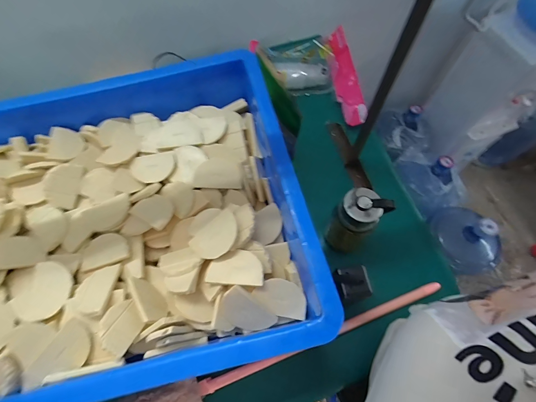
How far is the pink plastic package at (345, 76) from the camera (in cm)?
71.9
